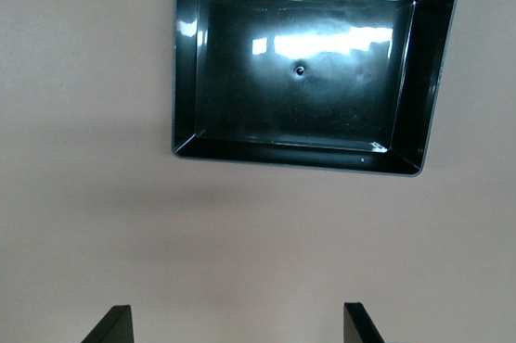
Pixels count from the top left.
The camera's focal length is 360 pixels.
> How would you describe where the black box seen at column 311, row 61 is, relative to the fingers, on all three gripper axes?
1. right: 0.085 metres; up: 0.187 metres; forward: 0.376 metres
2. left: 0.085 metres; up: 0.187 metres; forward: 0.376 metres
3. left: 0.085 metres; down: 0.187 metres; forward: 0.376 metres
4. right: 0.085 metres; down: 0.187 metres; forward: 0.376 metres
1
